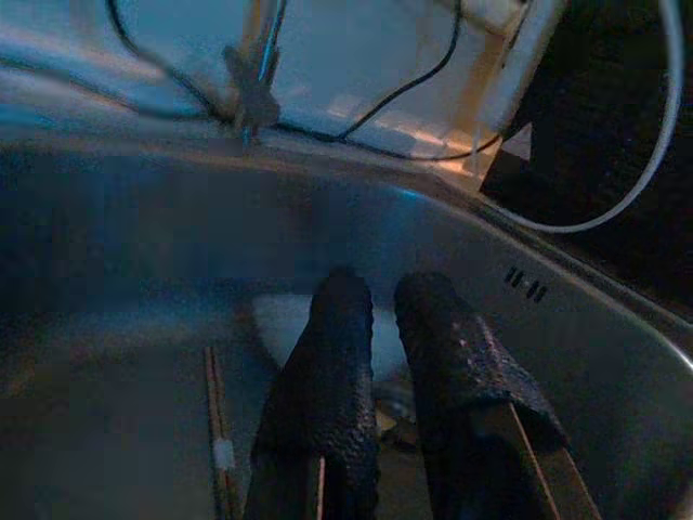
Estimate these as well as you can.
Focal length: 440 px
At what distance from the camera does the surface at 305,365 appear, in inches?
2.6 inches
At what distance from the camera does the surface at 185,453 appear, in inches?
12.7 inches
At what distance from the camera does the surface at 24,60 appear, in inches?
13.0 inches
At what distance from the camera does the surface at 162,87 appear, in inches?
15.5 inches
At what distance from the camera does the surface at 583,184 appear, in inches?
18.6 inches
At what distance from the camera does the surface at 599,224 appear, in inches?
18.4 inches
